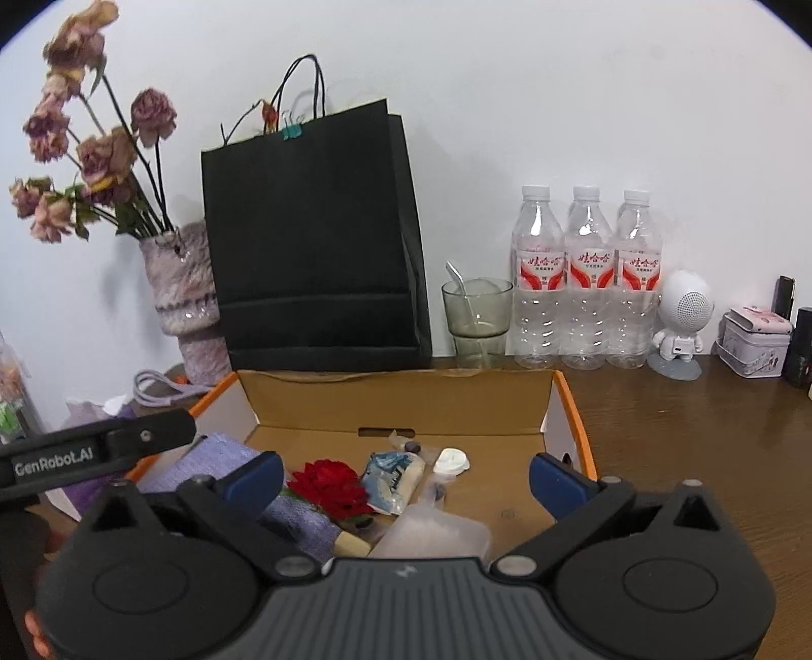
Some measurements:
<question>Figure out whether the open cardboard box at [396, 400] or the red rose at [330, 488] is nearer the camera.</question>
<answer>It's the red rose.</answer>
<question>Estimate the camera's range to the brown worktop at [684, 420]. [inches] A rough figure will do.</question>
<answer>Roughly 13 in from the viewpoint.</answer>
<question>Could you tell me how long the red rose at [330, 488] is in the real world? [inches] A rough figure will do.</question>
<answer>around 2 in</answer>
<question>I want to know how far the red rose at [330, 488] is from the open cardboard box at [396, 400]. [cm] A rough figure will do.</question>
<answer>About 13 cm apart.</answer>
